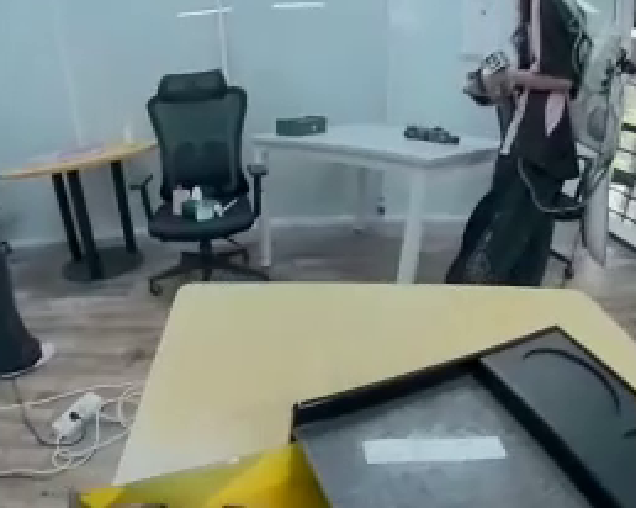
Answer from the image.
**Question:** The surface at (13, 272) vs the surface at (220, 316): is the first one farther from the camera?
**Answer:** Yes.

**Question:** Is the surface at (80, 154) farther from the camera than the surface at (149, 422)?
**Answer:** Yes.

**Question:** What is the distance between the surface at (141, 260) and the surface at (13, 272), measured point to point (feet)?
**Answer:** Approximately 3.1 ft.

